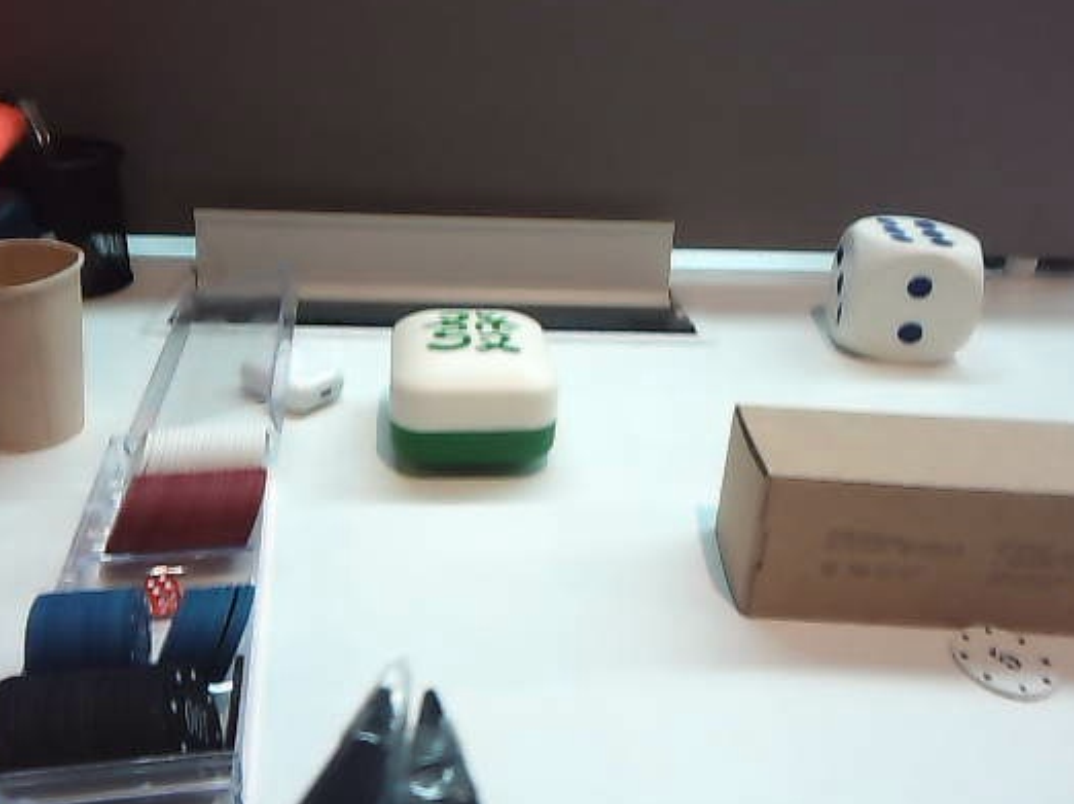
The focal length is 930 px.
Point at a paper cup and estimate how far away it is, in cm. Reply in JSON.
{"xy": [9, 342], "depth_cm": 45.5}
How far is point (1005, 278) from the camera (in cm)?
80.3
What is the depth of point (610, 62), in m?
0.705
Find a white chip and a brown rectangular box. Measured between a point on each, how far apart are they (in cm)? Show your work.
White chip: at (1005, 663), depth ≈ 37.0 cm
Brown rectangular box: at (928, 517), depth ≈ 37.1 cm
Offset in the image plane ≈ 6.5 cm
Depth offset = 37.1 − 37.0 = 0.1 cm
Straight-line distance = √(offset in the image plane² + depth offset²) = √(6.5² + 0.1²) = 6.5 cm
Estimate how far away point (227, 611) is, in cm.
32.9
